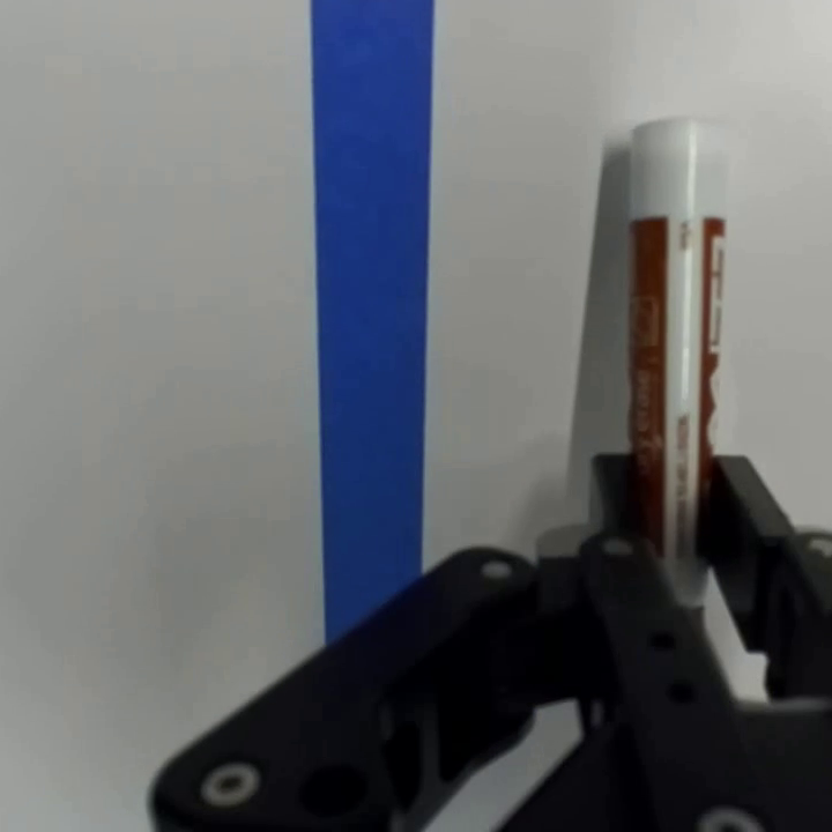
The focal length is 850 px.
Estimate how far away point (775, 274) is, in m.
0.18
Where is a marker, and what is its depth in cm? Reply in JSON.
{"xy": [678, 146], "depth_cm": 15.3}
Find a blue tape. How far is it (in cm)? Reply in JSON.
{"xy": [381, 377], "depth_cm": 18.6}
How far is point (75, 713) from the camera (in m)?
0.22
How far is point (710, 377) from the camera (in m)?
0.16
